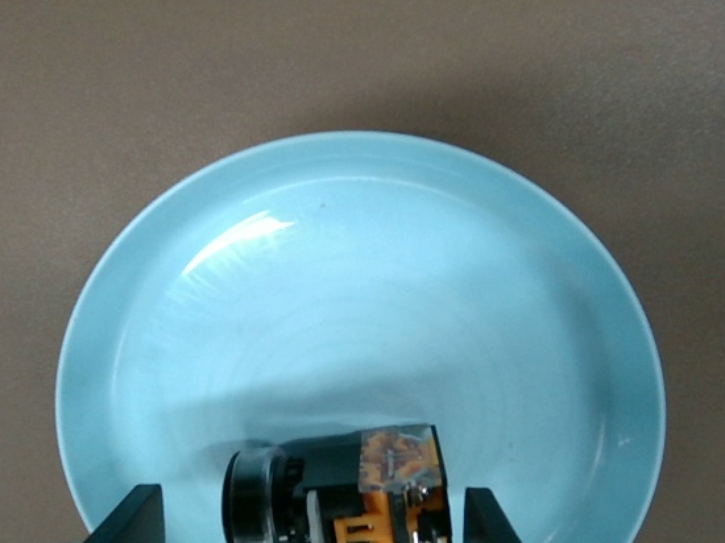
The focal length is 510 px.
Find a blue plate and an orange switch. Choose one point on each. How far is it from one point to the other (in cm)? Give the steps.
Blue plate: at (355, 264), depth ≈ 15.7 cm
Orange switch: at (342, 513), depth ≈ 14.2 cm
Gap in the image plane ≈ 7.1 cm
Depth gap = 15.7 − 14.2 = 1.5 cm
Total distance = √(gap in the image plane² + depth gap²) = √(7.1² + 1.5²) = 7.3 cm
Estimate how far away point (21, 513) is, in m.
0.193
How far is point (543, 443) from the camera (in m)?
0.167
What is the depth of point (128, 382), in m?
0.168
